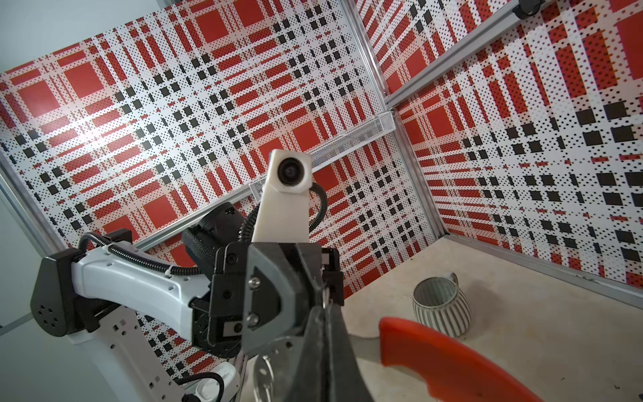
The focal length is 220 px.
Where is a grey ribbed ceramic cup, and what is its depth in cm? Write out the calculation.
Location: (438, 319)
Edge pixels: (415, 316), (466, 299)
Span in pixels = sqrt((466 - 415)^2 + (316 - 299)^2) = 54 px
Physical span: about 9.7 cm
Distance from the camera = focal length * physical span / span in pixels = 220 * 9.7 / 54 = 39.5 cm
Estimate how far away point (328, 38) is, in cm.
71.3
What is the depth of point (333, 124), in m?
0.732
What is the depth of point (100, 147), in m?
0.618
